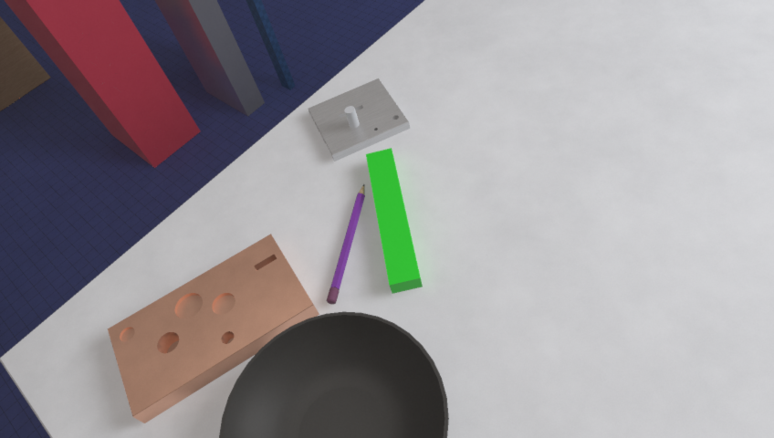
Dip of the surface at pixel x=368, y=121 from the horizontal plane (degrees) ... 0
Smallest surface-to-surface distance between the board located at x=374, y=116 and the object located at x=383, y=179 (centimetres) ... 2.6
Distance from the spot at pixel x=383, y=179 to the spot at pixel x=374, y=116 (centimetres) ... 10.8
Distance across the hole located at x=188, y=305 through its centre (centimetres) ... 2.8
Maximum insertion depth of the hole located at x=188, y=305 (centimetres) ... 0.4
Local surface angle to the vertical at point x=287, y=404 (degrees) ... 61
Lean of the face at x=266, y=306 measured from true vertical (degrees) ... 90
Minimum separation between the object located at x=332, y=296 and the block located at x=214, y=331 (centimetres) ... 1.2
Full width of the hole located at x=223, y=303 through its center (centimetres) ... 2.4
